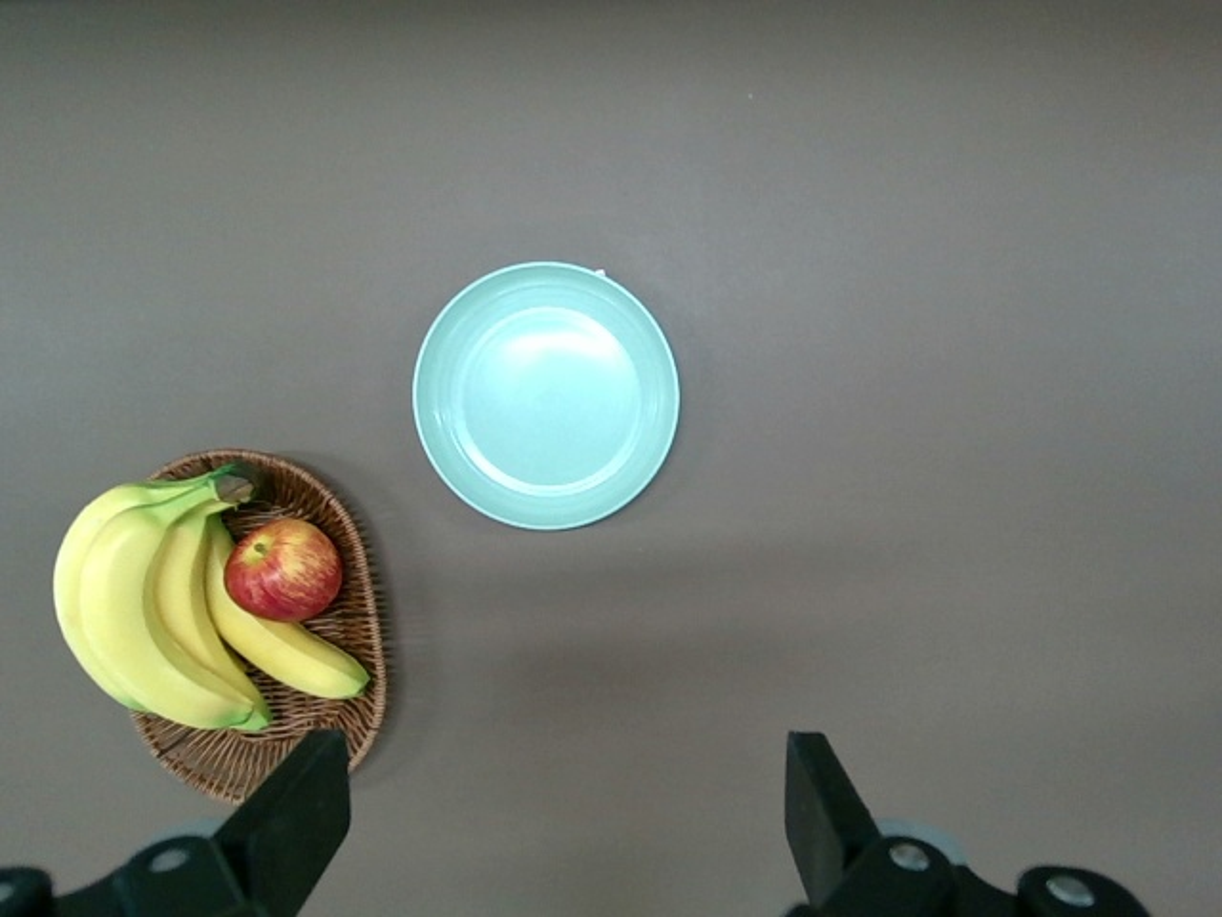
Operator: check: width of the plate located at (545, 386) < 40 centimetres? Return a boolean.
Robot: true
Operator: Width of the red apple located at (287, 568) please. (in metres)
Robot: 0.079 metres
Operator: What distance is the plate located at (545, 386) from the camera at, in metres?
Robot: 0.567 metres
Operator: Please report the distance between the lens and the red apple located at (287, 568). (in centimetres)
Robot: 52.6 centimetres
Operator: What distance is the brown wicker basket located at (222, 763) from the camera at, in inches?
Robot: 23.1 inches
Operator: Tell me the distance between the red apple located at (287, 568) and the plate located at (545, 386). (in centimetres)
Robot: 22.8 centimetres
